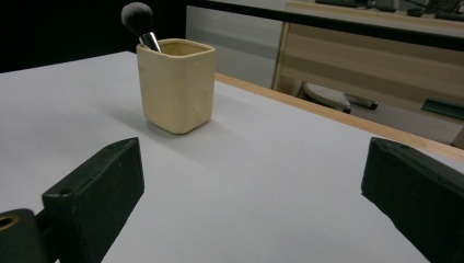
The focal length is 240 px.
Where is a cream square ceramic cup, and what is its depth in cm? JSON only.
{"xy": [176, 70], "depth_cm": 27.3}
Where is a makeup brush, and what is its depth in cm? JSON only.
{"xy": [136, 13], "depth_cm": 27.9}
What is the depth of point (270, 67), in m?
1.548
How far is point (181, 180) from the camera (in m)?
0.254
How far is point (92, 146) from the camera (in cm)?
28.9
